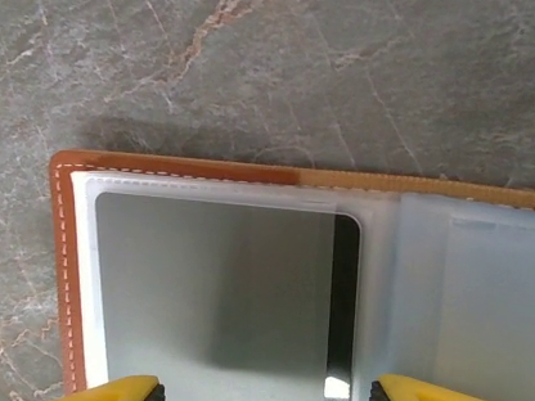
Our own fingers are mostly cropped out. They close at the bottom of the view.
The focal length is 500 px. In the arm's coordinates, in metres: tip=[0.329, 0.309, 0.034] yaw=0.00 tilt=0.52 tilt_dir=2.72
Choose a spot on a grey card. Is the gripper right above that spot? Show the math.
Grey card: pixel (208, 289)
Where the gripper would land: (277, 384)
Gap right in the image ≈ -0.014 m
Gap up in the image ≈ 0.017 m
Image right, in the arm's axes = (cos(yaw), sin(yaw)) = (cos(0.00), sin(0.00)) = (1.000, 0.000)
Image up, in the arm's axes = (-sin(yaw), cos(yaw)) = (0.000, 1.000)
Move = gap right × image right + gap up × image up = -0.014 × (1.000, 0.000) + 0.017 × (0.000, 1.000) = (-0.014, 0.017) m
Target = tip + move = (0.329, 0.309) + (-0.014, 0.017) = (0.315, 0.326) m
Distance to move = √((-0.014)² + 0.017²) = 0.022 m
Lined up (within 0.02 m)? 0.022 ≥ 0.02, so no
